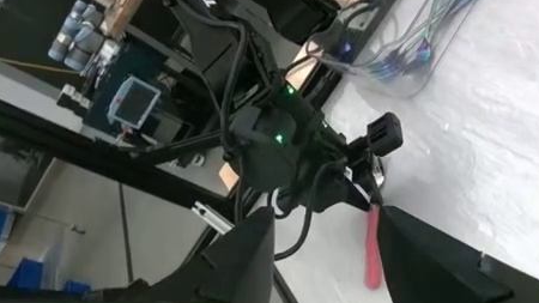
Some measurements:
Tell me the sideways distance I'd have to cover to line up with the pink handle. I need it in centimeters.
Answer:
From here, 9.1 centimetres to the right.
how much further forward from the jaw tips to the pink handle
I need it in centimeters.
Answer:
It's 28.4 centimetres.
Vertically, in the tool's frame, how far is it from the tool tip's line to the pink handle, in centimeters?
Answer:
24.7 centimetres down relative to the gripper axis.
